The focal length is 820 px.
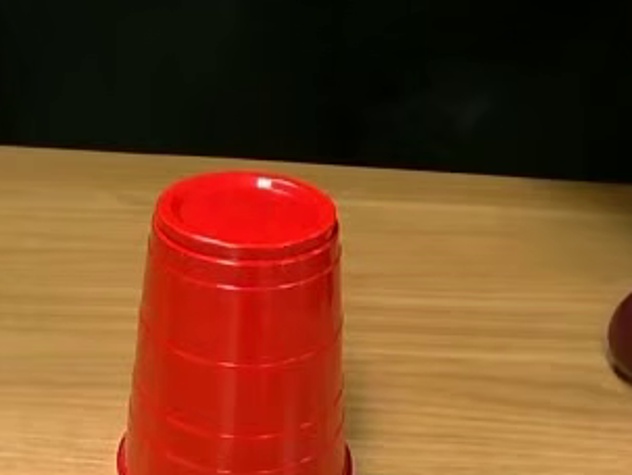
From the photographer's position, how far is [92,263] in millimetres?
458

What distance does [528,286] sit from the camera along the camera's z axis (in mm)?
478

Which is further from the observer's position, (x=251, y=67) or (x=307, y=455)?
(x=251, y=67)

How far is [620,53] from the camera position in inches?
25.38

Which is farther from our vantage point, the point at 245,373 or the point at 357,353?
the point at 357,353

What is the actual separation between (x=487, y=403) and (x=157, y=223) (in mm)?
186

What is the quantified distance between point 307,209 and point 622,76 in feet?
1.48

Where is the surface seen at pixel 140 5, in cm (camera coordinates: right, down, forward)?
(-13.5, -17.7, 63.1)

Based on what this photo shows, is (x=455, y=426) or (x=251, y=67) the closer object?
(x=455, y=426)

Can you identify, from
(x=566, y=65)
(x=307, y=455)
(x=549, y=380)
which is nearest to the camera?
(x=307, y=455)

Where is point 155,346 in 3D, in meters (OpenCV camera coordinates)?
(-0.055, 0.038, 0.275)

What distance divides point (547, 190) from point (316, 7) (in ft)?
0.72

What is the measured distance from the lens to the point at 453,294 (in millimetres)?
463

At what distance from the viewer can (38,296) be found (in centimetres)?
42.0

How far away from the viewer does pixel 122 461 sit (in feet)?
1.02

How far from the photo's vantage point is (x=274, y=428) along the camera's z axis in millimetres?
279

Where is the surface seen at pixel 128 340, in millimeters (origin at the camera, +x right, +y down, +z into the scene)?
(-92, 51, 392)

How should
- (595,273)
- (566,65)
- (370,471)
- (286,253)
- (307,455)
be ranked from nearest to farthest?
(286,253) → (307,455) → (370,471) → (595,273) → (566,65)

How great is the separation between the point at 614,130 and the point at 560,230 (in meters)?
0.16

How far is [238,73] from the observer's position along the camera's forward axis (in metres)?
0.65

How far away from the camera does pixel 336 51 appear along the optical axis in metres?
0.65

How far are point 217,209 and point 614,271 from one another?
1.022ft

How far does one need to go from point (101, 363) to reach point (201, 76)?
33.6 centimetres
